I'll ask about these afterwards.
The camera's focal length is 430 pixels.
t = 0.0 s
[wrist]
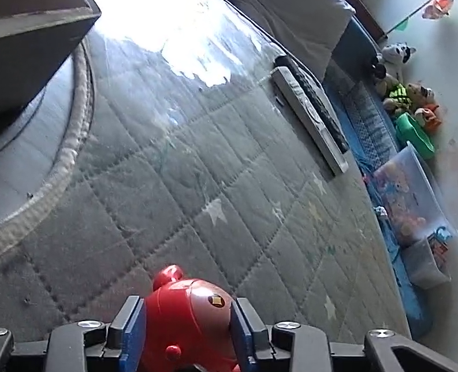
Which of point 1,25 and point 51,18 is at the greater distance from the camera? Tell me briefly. Point 51,18 is more distant.
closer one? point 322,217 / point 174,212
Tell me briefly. That's point 174,212.
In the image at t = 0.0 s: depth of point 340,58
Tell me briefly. Looks like 217.6 centimeters.
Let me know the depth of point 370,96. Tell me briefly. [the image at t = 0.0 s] Its depth is about 218.8 centimeters.
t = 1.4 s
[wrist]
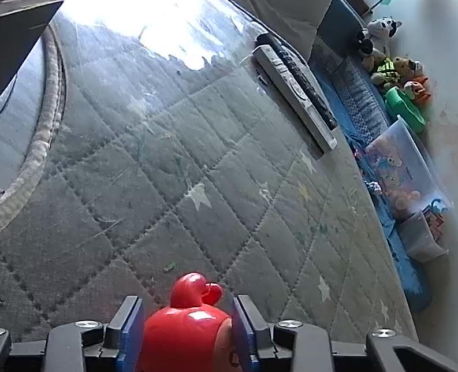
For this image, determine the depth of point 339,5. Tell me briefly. Around 207.4 centimeters.
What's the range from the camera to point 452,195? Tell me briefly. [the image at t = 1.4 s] Approximately 187.8 centimeters.
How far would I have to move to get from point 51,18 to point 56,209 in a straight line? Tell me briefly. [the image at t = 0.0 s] About 8.8 centimeters apart.
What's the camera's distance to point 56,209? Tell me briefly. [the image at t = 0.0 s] It's about 18.9 centimeters away.
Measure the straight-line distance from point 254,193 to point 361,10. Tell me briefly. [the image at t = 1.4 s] Estimated: 255.5 centimeters.
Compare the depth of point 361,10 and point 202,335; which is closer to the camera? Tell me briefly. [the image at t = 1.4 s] Closer: point 202,335
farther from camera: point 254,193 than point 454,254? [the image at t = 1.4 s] No.
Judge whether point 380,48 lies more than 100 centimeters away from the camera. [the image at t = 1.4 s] Yes.
